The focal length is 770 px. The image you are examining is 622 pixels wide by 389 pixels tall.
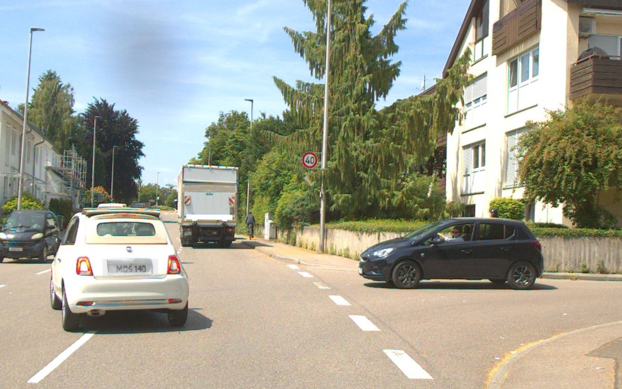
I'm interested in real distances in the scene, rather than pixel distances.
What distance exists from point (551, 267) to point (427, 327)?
33.5 ft

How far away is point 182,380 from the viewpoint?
279 inches

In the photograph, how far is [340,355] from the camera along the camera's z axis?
8310 mm

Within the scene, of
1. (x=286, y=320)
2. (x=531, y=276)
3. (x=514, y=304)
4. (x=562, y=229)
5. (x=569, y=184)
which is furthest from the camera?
(x=562, y=229)

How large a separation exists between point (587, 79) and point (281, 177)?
20.0m

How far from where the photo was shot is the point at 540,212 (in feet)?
89.9

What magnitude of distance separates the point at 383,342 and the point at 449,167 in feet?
94.4

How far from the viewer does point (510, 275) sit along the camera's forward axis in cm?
1669

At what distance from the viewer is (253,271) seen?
21.0 m

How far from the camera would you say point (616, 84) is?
966 inches

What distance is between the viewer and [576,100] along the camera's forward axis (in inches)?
1020

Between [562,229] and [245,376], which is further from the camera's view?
[562,229]

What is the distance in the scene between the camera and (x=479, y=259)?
1648 cm

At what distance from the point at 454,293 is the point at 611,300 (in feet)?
9.54

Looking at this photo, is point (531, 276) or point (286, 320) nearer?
point (286, 320)

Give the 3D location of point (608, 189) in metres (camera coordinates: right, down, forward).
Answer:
(9.91, -0.14, 26.00)

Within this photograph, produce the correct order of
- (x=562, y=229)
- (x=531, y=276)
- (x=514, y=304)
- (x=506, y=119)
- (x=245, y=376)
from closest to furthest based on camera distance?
(x=245, y=376)
(x=514, y=304)
(x=531, y=276)
(x=562, y=229)
(x=506, y=119)

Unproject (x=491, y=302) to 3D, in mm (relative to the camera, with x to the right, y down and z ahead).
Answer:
(3237, 1865, 13926)

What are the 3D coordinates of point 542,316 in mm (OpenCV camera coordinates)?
(3639, 1830, 12199)

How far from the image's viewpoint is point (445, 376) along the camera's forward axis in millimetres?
7528

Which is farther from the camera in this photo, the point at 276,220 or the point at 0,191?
the point at 0,191

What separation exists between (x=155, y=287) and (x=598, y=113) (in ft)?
52.6

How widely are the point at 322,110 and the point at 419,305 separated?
21.1 meters
